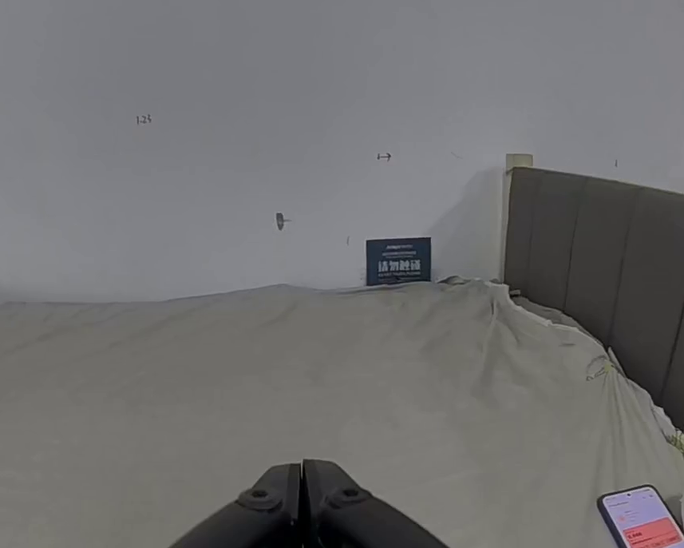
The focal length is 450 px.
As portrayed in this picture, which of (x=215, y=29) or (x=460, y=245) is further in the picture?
(x=460, y=245)

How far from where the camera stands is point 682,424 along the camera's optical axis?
48.8 centimetres

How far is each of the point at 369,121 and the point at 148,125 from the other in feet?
1.851

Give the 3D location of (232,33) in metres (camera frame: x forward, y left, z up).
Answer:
(0.999, 0.264, 0.597)

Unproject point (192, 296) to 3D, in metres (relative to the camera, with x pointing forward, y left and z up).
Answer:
(1.100, 0.376, -0.058)

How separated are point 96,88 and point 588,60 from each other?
4.483 ft

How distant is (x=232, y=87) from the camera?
1.039 metres

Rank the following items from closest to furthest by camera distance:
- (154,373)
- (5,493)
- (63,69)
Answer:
(5,493), (154,373), (63,69)

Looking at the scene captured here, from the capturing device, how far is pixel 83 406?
0.590 m

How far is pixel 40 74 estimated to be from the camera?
0.951m

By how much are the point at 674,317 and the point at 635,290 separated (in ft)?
0.318

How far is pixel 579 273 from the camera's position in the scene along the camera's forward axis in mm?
774

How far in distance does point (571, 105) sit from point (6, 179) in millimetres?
1613

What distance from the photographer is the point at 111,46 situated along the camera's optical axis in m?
0.963

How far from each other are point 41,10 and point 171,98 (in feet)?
1.560

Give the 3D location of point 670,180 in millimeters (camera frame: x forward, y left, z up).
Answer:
(1242, -1101, 306)

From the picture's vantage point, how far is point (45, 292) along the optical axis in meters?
1.111

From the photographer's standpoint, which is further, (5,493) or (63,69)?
(63,69)

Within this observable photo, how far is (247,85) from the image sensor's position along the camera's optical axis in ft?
3.418

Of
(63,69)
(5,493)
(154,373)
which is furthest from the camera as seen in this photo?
(63,69)

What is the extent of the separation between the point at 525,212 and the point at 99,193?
106.8 cm

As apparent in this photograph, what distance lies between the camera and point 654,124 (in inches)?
46.59

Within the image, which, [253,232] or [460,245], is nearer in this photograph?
[253,232]
